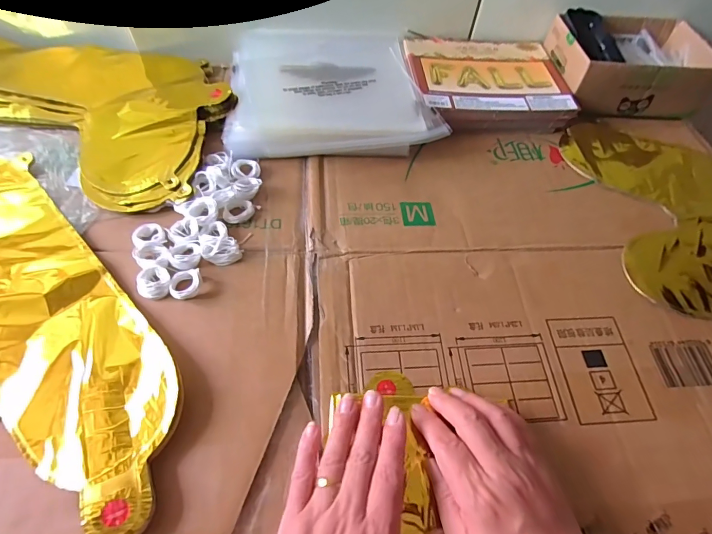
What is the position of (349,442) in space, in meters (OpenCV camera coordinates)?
(-0.005, 0.122, 0.287)

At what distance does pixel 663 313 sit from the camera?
1.265 feet

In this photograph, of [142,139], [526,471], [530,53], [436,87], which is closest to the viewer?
[526,471]

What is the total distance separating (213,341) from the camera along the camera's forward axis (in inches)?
13.35

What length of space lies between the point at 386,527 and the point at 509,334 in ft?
0.624

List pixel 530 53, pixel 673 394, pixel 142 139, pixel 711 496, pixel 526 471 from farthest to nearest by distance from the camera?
pixel 530 53
pixel 142 139
pixel 673 394
pixel 711 496
pixel 526 471

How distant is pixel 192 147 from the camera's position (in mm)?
448

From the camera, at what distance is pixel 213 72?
1.836 feet

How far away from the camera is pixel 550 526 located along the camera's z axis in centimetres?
24.5

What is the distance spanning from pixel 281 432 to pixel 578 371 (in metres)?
0.249

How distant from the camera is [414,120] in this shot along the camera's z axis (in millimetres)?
475

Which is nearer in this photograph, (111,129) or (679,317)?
(679,317)

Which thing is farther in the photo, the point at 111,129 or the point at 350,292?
the point at 111,129

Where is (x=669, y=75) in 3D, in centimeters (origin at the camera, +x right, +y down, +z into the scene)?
(38.3, -23.4, 50.6)

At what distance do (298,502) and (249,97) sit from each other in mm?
424

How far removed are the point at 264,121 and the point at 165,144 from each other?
0.110 meters

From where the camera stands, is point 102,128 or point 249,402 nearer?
point 249,402

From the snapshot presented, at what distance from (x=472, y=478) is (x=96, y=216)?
402 millimetres

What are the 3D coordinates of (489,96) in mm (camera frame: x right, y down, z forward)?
(167, -213, 516)

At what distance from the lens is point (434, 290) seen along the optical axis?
381 mm

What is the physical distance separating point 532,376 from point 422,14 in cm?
52.2

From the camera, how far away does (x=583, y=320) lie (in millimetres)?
376

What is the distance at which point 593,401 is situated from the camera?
338 millimetres
